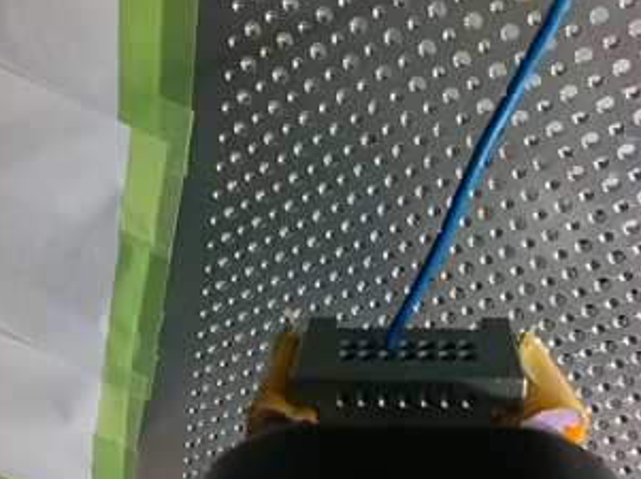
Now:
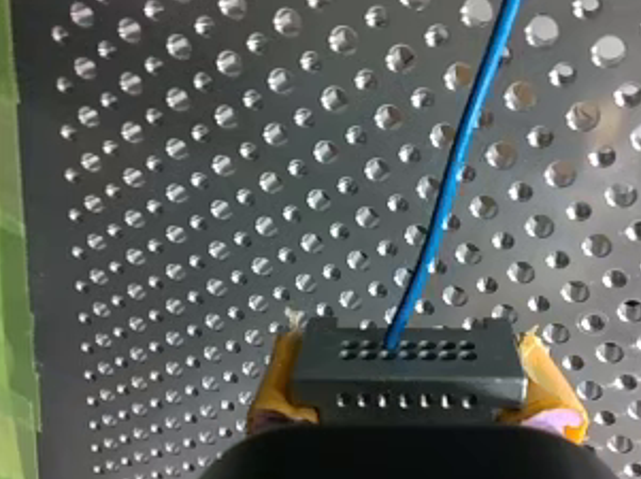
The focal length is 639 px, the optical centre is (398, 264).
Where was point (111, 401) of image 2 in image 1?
[213, 373]
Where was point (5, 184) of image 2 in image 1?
[164, 224]
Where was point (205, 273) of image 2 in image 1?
[299, 281]
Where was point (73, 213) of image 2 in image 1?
[210, 243]
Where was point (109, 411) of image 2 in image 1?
[210, 381]
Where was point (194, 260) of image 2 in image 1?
[291, 273]
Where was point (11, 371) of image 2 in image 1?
[136, 354]
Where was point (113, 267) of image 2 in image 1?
[234, 278]
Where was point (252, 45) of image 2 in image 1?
[346, 149]
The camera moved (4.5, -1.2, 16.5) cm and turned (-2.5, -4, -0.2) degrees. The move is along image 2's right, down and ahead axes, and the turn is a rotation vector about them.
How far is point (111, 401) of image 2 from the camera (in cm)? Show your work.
Match in image 1: (213, 373)
Lens distortion: small
With the camera's turn undone = (213, 373) rotated by (2.5, 4, 0.2) degrees = (261, 342)
Disparity in x = 261 − 111 = 150 px
Pixels from centre = 261 − 398 = -137 px
Depth = (focal length × move right − pixels from centre × move ahead) ÷ disparity = (639 × 4.5 − (-137) × 16.5) ÷ 150 = (2875.5 − (-2260.5)) ÷ 150 = 5136 ÷ 150 = 34.2 cm
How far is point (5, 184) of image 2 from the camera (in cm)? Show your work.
Match in image 1: (164, 224)
Lens distortion: small
With the camera's turn undone = (164, 224) rotated by (2.5, 4, 0.2) degrees = (213, 196)
Disparity in x = 213 − 5 = 208 px
Pixels from centre = 213 − 398 = -185 px
Depth = (focal length × move right − pixels from centre × move ahead) ÷ disparity = (639 × 4.5 − (-185) × 16.5) ÷ 208 = (2875.5 − (-3052.5)) ÷ 208 = 5928 ÷ 208 = 28.5 cm
